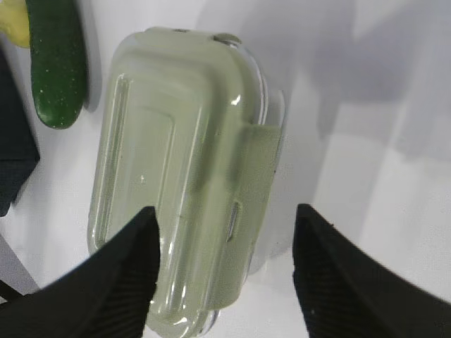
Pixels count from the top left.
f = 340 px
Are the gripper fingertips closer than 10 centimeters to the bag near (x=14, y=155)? no
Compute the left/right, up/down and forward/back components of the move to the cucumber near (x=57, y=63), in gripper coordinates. 0.134 meters left, 0.023 meters up, 0.199 meters forward
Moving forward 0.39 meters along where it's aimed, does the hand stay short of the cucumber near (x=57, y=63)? no
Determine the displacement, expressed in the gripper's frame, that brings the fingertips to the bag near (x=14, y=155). 0.216 meters left, 0.079 meters down, 0.241 meters forward
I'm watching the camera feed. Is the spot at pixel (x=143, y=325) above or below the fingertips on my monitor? below
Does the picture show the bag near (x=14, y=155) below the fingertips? no
